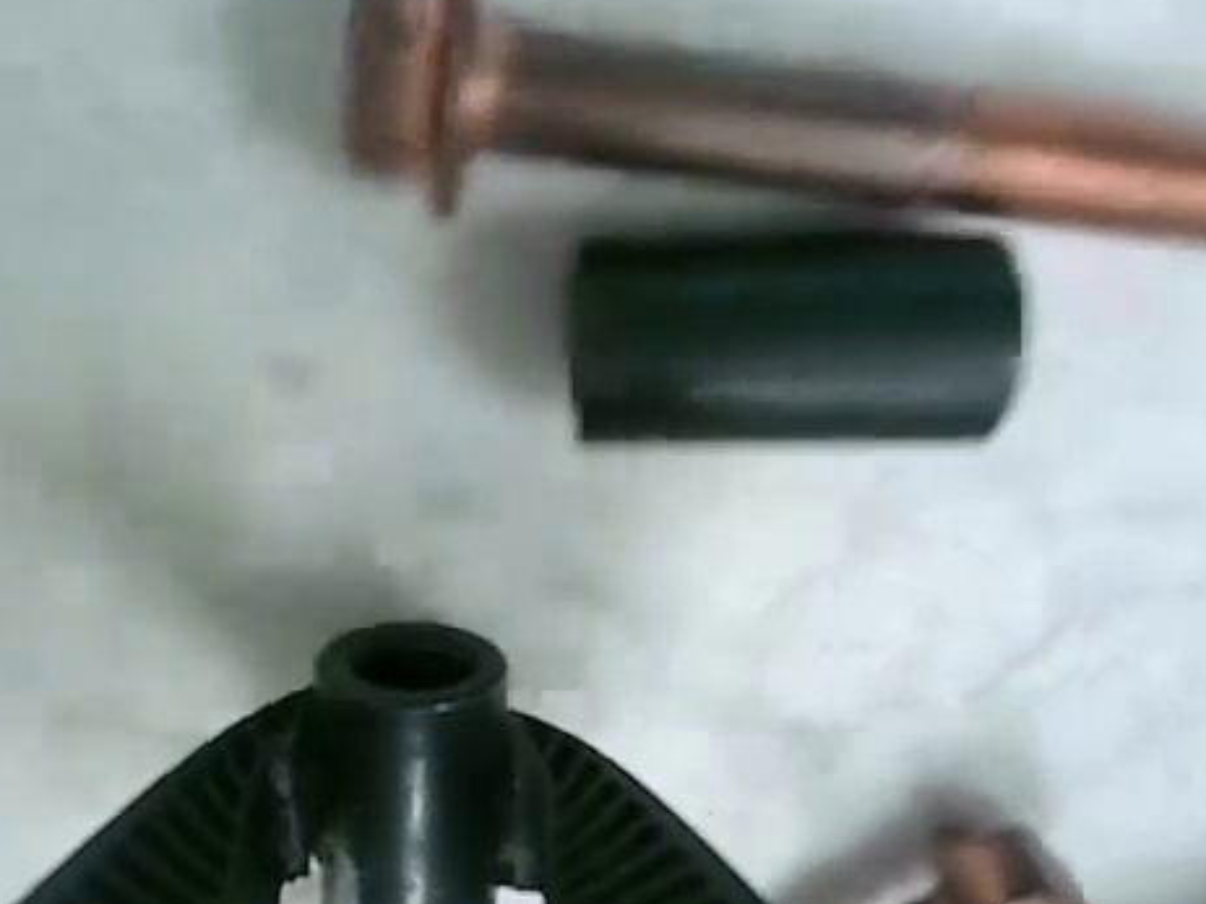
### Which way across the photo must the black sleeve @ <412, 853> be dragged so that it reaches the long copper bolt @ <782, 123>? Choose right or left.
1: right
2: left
1

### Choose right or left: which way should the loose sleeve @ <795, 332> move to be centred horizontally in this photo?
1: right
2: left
2

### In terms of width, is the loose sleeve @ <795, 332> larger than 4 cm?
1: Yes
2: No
2

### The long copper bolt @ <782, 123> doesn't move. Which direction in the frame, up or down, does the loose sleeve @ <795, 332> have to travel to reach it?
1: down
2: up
2

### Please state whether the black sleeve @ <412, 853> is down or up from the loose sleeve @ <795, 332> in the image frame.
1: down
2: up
1

